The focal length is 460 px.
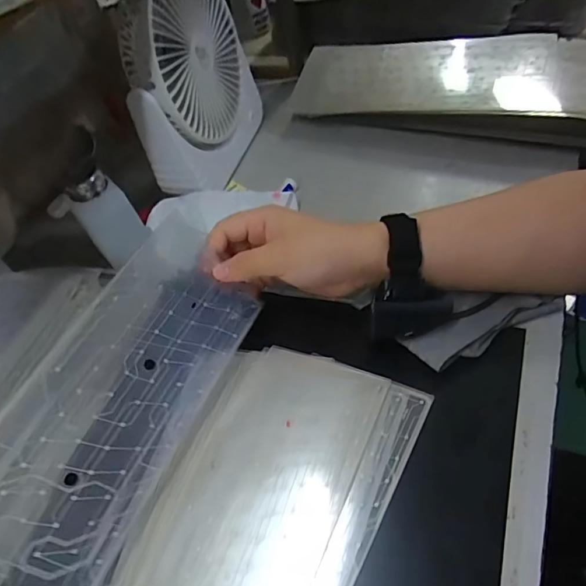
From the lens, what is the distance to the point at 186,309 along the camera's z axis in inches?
14.55

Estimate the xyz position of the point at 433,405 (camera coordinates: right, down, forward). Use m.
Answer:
(0.111, 0.091, 0.342)

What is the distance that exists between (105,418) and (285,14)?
0.639m

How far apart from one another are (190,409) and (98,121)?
54.5cm

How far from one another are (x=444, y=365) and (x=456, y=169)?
27.8cm

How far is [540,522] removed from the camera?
0.273 metres

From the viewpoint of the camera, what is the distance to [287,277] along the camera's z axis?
0.370m

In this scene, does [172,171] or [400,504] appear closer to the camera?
[400,504]

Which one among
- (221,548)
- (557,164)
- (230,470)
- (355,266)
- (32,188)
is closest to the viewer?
(221,548)

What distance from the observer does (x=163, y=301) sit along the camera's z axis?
358mm

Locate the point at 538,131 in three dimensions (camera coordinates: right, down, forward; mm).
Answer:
(263, -166, 500)

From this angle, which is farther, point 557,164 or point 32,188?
point 32,188

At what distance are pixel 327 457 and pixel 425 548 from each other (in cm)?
9.2

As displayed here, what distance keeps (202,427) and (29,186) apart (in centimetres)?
51.1

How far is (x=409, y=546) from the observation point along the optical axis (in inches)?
11.06

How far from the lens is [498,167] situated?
20.48 inches

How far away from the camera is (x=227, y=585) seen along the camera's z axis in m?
0.279

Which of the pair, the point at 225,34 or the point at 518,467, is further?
the point at 225,34

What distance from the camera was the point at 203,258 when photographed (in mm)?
383

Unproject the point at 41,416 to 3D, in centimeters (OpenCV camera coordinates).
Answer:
(-16.5, 8.5, 30.3)

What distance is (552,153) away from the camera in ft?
1.659

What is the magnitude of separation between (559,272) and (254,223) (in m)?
0.254

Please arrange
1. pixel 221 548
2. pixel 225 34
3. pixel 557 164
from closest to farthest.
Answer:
1. pixel 221 548
2. pixel 557 164
3. pixel 225 34
